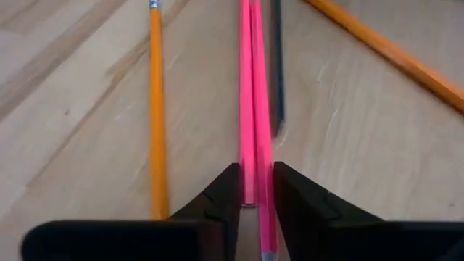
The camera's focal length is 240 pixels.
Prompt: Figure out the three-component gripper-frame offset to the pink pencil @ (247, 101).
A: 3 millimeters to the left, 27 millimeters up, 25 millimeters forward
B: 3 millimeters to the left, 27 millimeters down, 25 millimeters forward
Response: A: 3 millimeters to the left, 27 millimeters up, 25 millimeters forward

